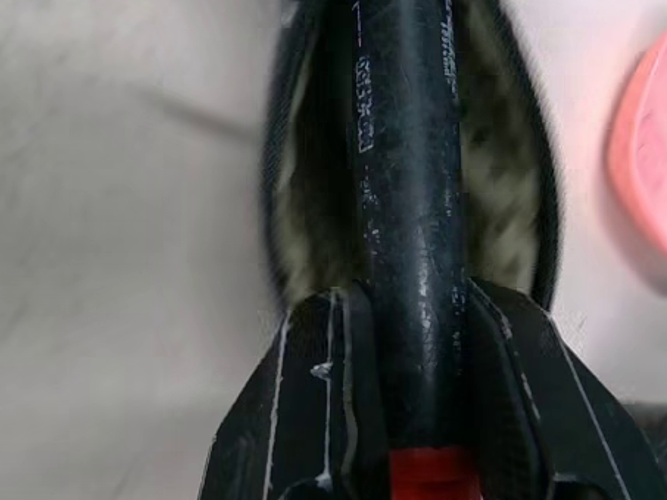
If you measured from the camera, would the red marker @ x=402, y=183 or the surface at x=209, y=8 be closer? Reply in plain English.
Depth-wise, of the red marker @ x=402, y=183 and the surface at x=209, y=8, the nearer is the red marker @ x=402, y=183.

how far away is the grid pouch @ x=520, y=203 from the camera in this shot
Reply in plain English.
The range from the camera to the grid pouch @ x=520, y=203 is 111mm.

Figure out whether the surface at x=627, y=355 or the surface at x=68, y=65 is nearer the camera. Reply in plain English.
The surface at x=68, y=65 and the surface at x=627, y=355 differ in depth, and the closer of them is the surface at x=68, y=65.

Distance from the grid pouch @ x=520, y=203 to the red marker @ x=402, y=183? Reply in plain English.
The distance of the red marker @ x=402, y=183 from the grid pouch @ x=520, y=203 is about 31mm.

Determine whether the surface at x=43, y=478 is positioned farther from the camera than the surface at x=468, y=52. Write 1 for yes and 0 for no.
1

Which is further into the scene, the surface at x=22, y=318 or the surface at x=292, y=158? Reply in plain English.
As for the surface at x=22, y=318 and the surface at x=292, y=158, the farther away is the surface at x=22, y=318.

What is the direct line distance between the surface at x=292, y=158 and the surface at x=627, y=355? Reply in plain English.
The vector from the surface at x=292, y=158 to the surface at x=627, y=355 has a length of 304mm.

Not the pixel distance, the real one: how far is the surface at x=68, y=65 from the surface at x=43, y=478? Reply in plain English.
Taking depth into account, the surface at x=68, y=65 and the surface at x=43, y=478 are 119mm apart.

